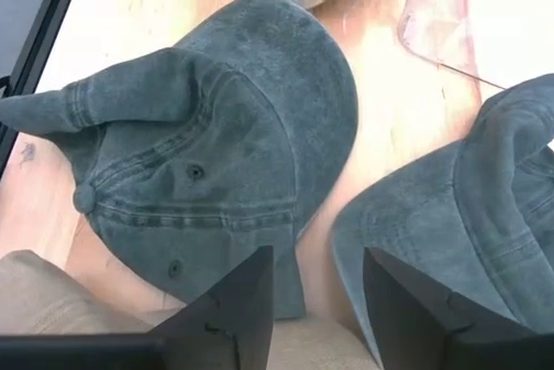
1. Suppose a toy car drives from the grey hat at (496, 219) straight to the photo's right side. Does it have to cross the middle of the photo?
no
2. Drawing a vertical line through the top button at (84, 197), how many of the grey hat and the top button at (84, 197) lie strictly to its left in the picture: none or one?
none
